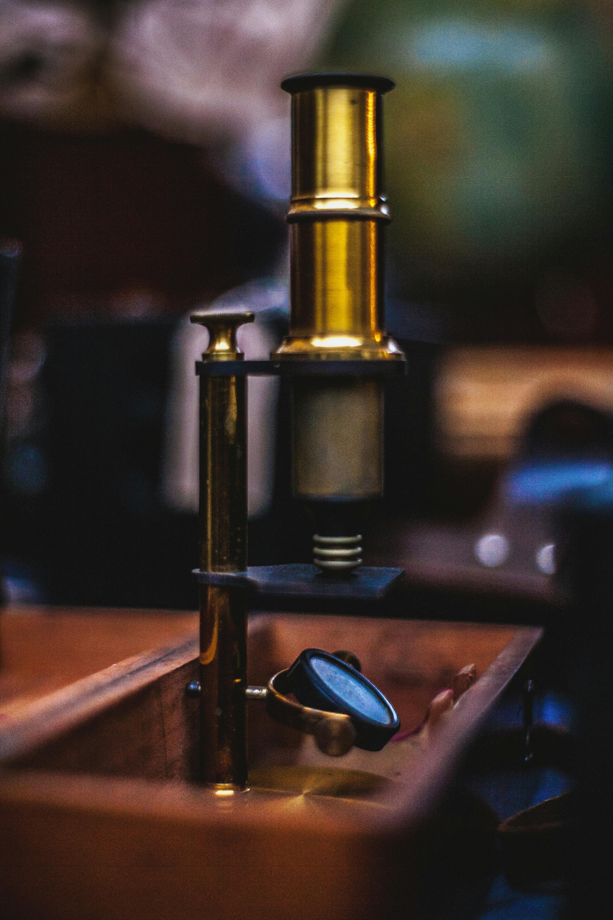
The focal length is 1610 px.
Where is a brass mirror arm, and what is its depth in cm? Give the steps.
Position in the image: (306, 717)
Endpoints: (247, 687), (352, 746)
Size in the image = √((352 − 247)² + (746 − 687)²) = 120 px
Physical size ≈ 3.2 cm
Depth = focal length × physical size / size in the image = 1610 × 3.2 / 120 = 42.9 cm
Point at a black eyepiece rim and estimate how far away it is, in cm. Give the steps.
Position in the image: (335, 81)
Endpoints: (281, 82), (393, 82)
Size in the image = 393 − 281 = 112 px
Physical size ≈ 3.0 cm
Depth = focal length × physical size / size in the image = 1610 × 3.0 / 112 = 43.1 cm
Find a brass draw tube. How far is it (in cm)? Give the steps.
Position in the image: (336, 302)
Endpoints: (336, 74), (336, 570)
Size in the image = 570 − 74 = 496 px
Physical size ≈ 13.1 cm
Depth = focal length × physical size / size in the image = 1610 × 13.1 / 496 = 42.5 cm
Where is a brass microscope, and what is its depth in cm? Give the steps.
Position in the image: (321, 438)
Endpoints: (244, 786), (343, 74)
Size in the image = √((343 − 244)² + (786 − 74)²) = 719 px
Physical size ≈ 19.1 cm
Depth = focal length × physical size / size in the image = 1610 × 19.1 / 719 = 42.8 cm
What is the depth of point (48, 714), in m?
0.419
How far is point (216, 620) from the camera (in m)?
0.454
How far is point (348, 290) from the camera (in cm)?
42.6
